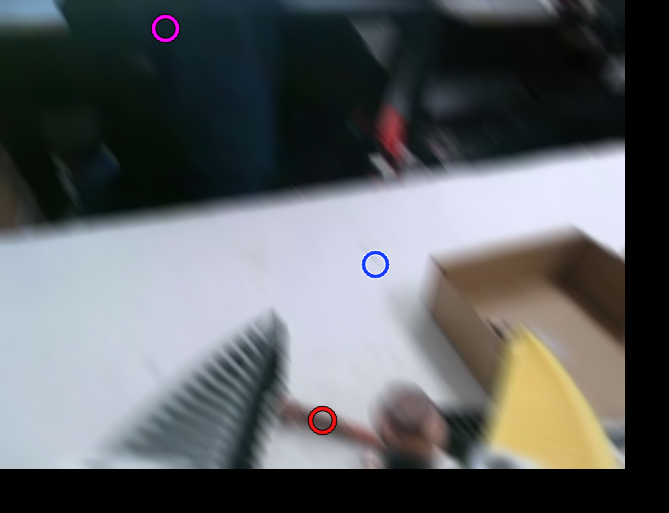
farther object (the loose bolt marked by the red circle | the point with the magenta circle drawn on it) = point with the magenta circle drawn on it
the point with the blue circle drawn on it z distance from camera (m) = 0.47
